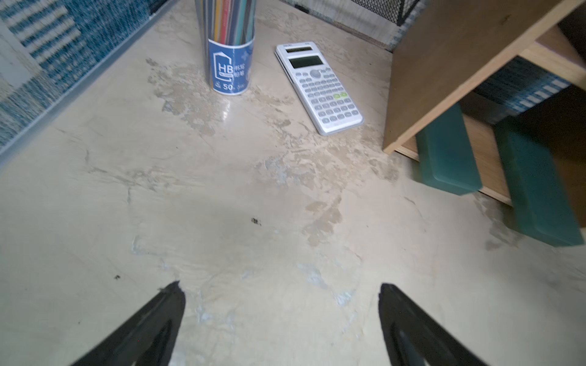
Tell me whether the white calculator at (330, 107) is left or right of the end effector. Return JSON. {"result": "right"}
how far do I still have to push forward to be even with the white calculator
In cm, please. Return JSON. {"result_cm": 25}
